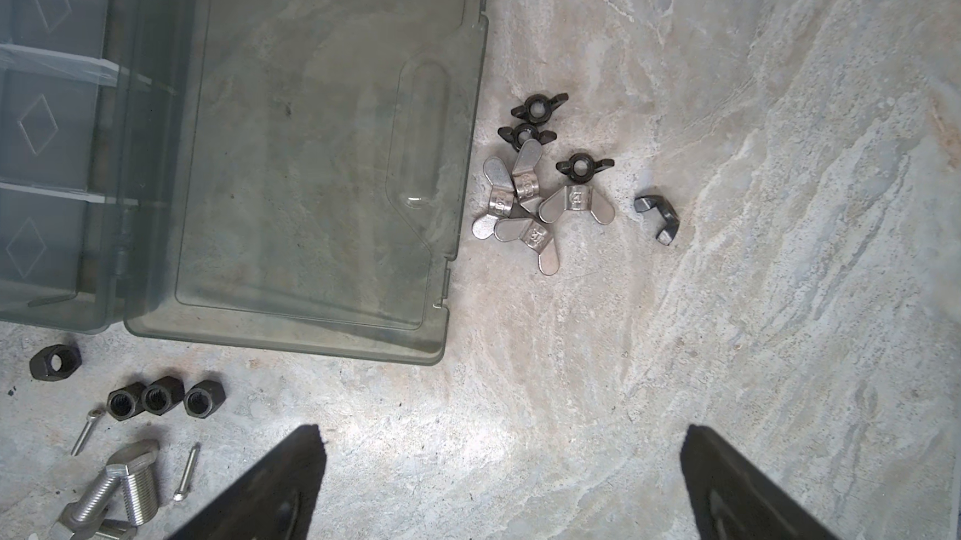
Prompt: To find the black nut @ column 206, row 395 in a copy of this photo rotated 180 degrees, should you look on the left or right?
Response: right

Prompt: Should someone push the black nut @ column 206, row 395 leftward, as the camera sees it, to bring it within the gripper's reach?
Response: no

